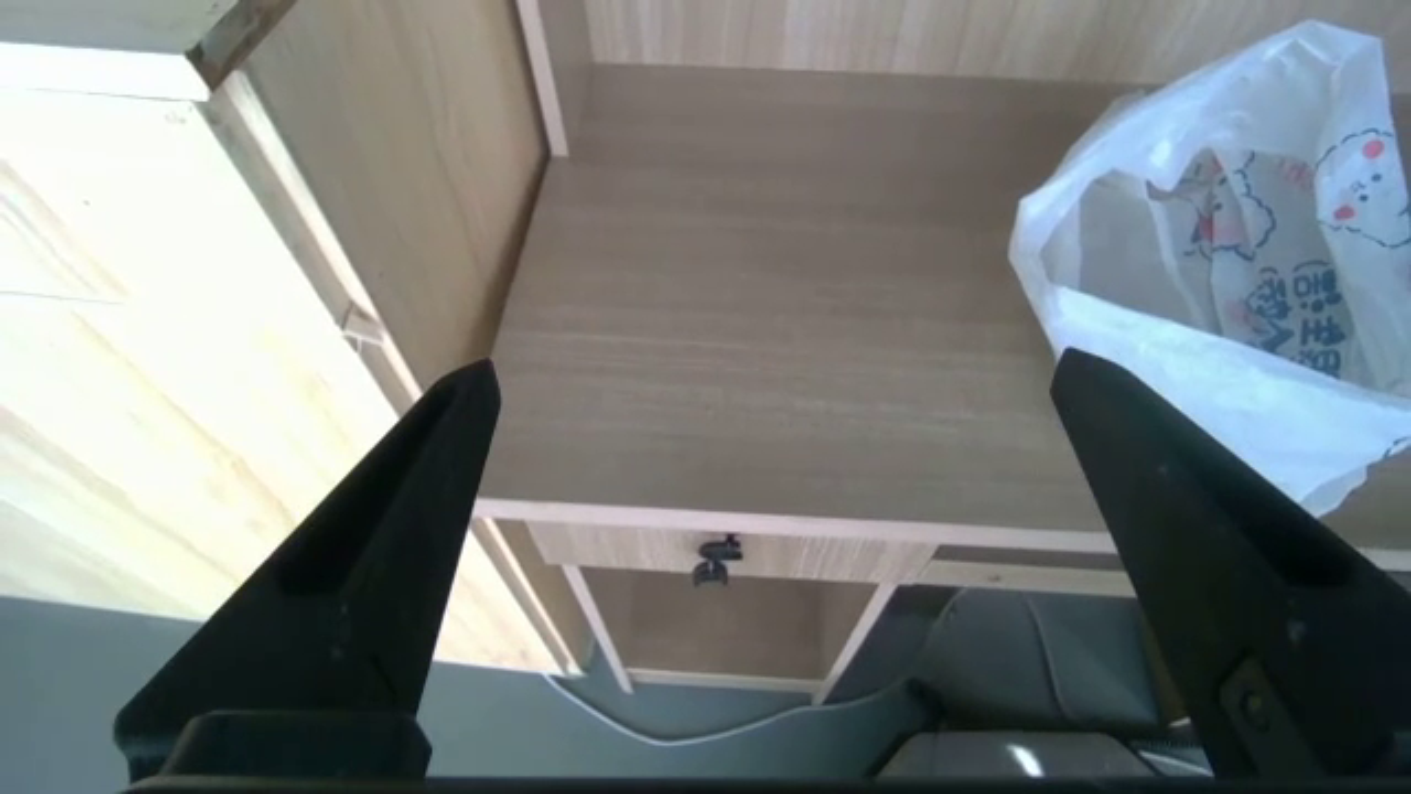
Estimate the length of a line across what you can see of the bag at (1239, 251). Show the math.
Actual span ≈ 27.3 cm
Endpoints: (1166, 87), (1348, 496)
Span in the image = √((1348 − 1166)² + (496 − 87)²) = 448 px
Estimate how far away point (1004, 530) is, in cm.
44.2
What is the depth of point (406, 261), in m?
0.430
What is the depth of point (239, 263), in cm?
35.3
